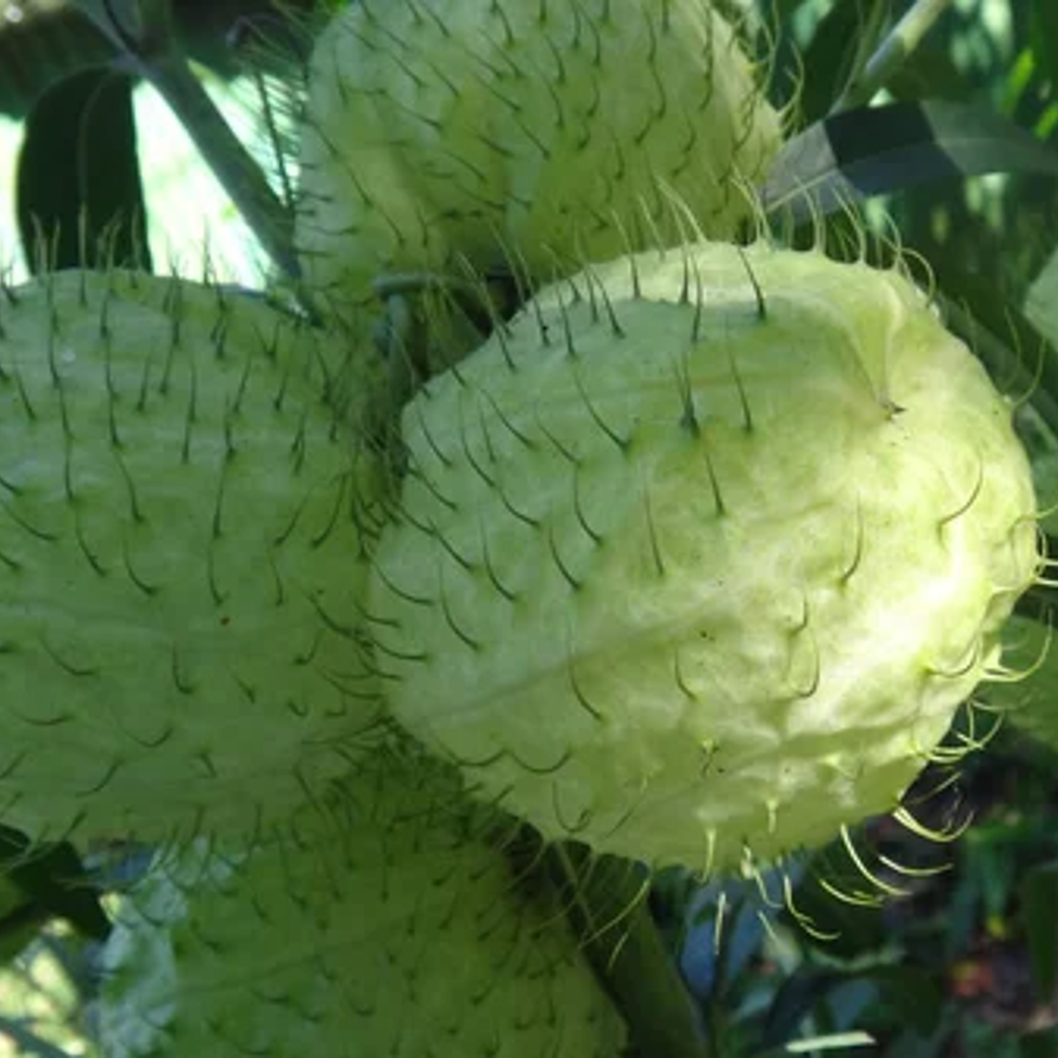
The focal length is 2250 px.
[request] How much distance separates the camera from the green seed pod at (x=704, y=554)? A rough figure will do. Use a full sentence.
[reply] Seen from the camera, the green seed pod at (x=704, y=554) lies at a depth of 19 cm.
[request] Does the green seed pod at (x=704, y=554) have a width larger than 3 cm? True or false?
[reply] True.
